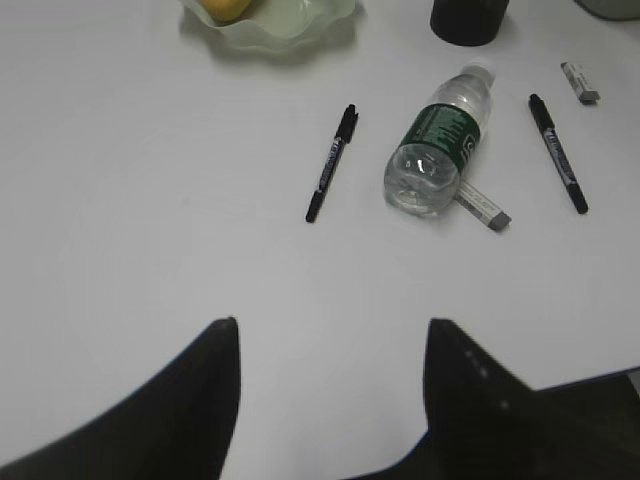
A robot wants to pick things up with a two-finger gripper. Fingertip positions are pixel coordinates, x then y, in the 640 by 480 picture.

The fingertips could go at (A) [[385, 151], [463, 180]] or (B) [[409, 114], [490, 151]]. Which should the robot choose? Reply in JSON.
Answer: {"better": "B", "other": "off_balance"}

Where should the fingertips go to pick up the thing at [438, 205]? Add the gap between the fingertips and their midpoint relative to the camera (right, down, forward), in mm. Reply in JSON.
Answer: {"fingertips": [[415, 107], [494, 140]], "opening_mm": 77, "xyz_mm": [121, -90, 446]}

